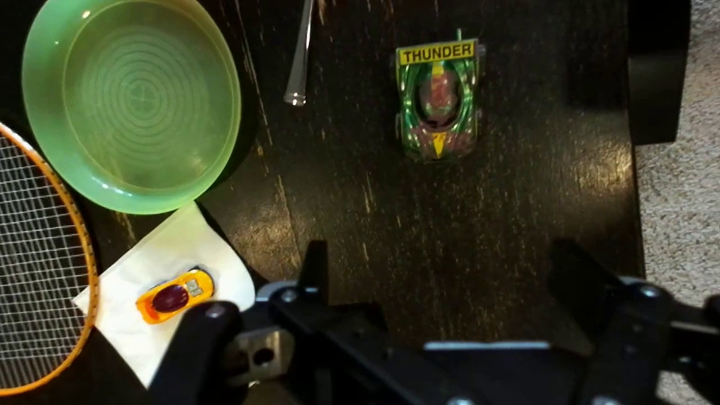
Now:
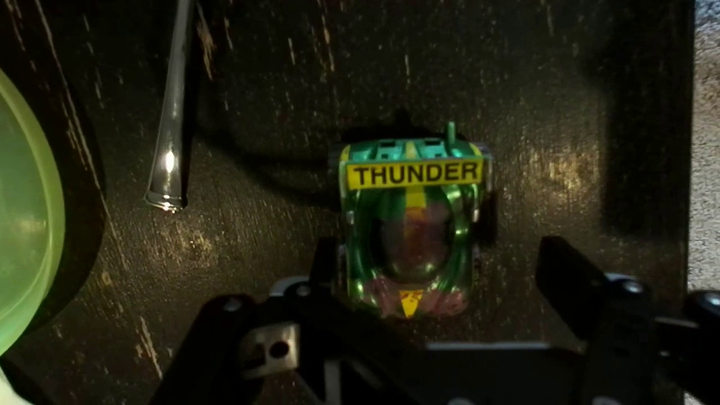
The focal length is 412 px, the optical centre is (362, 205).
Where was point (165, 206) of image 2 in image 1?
[294, 101]
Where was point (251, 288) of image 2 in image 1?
[344, 154]
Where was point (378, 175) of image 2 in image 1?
[416, 56]
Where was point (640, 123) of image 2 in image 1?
[587, 30]
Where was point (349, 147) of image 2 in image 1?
[401, 49]
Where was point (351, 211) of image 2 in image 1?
[403, 82]
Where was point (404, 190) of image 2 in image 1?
[431, 65]
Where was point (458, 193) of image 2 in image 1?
[461, 65]
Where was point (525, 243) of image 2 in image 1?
[517, 115]
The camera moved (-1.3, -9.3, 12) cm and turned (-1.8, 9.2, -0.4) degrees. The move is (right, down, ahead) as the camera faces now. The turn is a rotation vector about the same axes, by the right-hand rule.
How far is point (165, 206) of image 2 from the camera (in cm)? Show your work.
Match in image 1: (294, 101)
Lens distortion: small
Corrected for the turn = (294, 101) rotated by (1.8, -9.2, 0.4) degrees = (223, 82)
Disparity in y = 82 - 206 = -124 px
Pixels from centre = 82 - 205 = -123 px
Depth = (focal length · move down - pixels from centre · move ahead) / disparity = (412 · (-9.3) - (-123) · 12) / (-124) = (-3831.6 - (-1476)) / (-124) = -2355.6 / (-124) = 19.0 cm
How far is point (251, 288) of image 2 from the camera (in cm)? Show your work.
Match in image 1: (344, 154)
Lens distortion: small
Corrected for the turn = (344, 154) rotated by (1.8, -9.2, 0.4) degrees = (277, 139)
Disparity in y = 139 - 288 = -149 px
Pixels from centre = 139 - 205 = -66 px
Depth = (focal length · move down - pixels from centre · move ahead) / disparity = (412 · (-9.3) - (-66) · 12) / (-149) = (-3831.6 - (-792)) / (-149) = -3039.6 / (-149) = 20.4 cm
